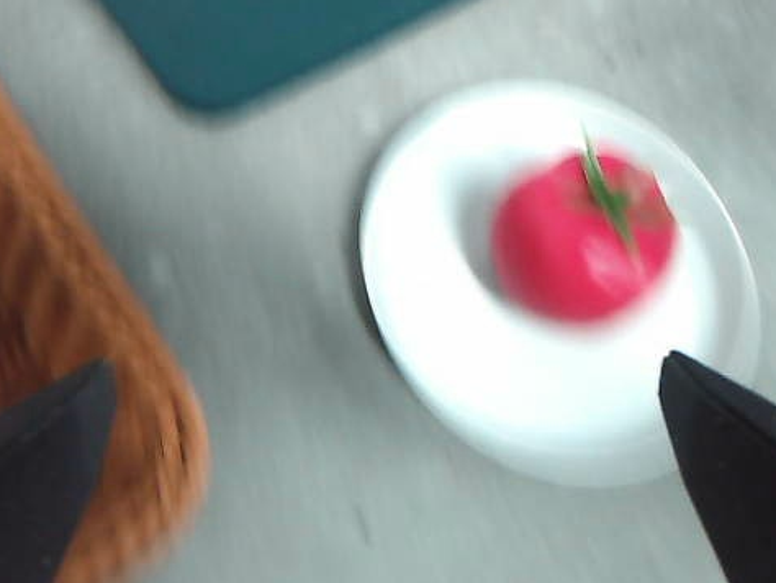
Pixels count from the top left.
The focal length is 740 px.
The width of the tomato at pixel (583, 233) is 7.5 centimetres.
